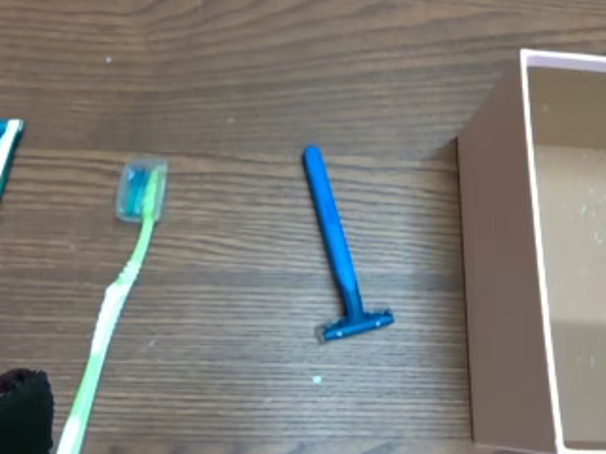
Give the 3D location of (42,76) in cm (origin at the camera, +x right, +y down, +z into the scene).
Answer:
(-15.7, -9.1, 37.8)

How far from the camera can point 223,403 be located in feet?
1.09

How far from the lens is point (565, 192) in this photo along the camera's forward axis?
379 millimetres

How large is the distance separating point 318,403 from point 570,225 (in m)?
0.19

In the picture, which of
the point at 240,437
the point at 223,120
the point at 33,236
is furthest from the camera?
the point at 223,120

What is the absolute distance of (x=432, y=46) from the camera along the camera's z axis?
405 mm

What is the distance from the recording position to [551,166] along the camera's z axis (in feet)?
1.26

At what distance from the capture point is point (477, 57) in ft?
1.33

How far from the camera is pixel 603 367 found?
1.150 feet

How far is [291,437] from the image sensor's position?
12.98 inches

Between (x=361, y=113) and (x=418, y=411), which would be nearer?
(x=418, y=411)

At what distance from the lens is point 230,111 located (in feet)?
1.25

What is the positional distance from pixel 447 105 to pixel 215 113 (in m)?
0.15

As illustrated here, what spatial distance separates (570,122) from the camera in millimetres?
352

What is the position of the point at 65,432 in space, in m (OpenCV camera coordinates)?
(-0.118, 0.102, 0.322)

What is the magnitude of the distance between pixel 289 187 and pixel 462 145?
0.11m

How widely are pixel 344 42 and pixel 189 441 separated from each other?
0.26 m

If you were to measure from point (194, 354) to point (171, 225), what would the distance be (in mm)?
74

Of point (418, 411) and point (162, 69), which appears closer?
point (418, 411)

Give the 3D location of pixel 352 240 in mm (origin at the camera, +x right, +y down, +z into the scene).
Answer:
(29, 7, 363)

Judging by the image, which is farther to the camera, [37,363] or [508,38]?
[508,38]

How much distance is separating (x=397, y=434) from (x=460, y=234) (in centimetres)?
12.0

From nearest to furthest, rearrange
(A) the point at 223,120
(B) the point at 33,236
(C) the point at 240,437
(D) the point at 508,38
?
(C) the point at 240,437 < (B) the point at 33,236 < (A) the point at 223,120 < (D) the point at 508,38
